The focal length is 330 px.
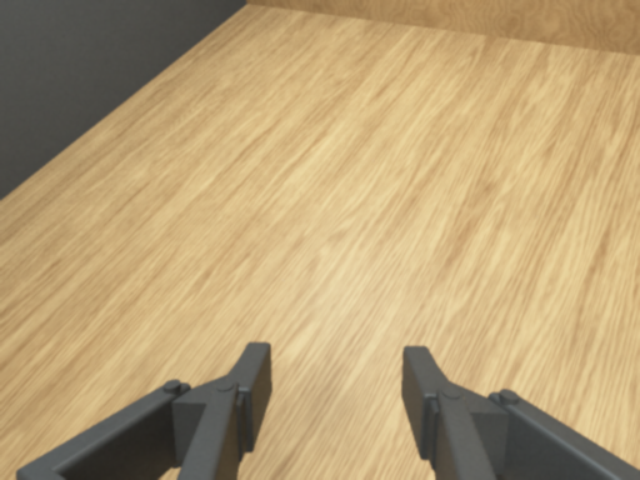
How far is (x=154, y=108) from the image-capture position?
478mm

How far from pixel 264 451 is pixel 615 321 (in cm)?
25.6

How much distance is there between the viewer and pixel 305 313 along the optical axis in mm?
270

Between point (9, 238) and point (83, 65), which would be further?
point (83, 65)

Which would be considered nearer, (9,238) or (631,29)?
(631,29)

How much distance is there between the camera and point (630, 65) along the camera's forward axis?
345mm

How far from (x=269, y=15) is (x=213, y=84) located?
0.190m

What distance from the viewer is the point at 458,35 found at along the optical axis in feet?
1.412

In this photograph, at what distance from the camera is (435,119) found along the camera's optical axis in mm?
358

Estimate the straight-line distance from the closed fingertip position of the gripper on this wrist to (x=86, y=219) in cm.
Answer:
38.6

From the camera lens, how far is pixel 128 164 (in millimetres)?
420

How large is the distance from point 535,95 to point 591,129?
0.067 m

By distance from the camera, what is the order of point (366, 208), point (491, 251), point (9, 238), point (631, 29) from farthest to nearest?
point (9, 238), point (631, 29), point (366, 208), point (491, 251)

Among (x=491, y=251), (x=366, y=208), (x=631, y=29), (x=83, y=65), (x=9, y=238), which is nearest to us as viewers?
(x=491, y=251)

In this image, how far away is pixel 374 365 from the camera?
23.9 centimetres

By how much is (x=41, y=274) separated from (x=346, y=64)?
441mm

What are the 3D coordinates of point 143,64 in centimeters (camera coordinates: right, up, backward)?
(-27.1, 26.9, -50.3)

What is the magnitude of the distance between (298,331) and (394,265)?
0.097m

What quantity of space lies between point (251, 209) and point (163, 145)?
18.3 cm

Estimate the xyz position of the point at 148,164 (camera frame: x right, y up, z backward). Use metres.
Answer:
(-0.216, 0.095, -0.412)

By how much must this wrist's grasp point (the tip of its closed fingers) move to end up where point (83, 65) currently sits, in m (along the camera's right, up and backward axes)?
(-0.326, 0.283, -0.323)

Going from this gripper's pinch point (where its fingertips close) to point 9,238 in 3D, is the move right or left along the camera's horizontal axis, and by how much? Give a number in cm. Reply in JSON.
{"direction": "left", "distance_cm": 37.4}

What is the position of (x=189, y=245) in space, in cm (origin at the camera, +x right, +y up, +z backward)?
(-13.2, -0.6, -33.1)

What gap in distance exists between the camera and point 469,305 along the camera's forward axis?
0.248 m

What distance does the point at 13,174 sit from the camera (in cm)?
43.0

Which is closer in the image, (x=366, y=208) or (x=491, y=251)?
(x=491, y=251)
